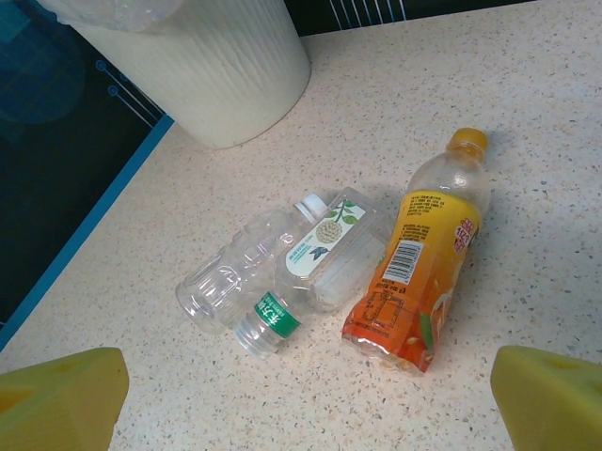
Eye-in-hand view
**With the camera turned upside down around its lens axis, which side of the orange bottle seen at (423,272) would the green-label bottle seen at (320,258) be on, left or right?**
right

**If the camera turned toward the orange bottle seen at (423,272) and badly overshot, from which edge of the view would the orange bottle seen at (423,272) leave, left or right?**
left

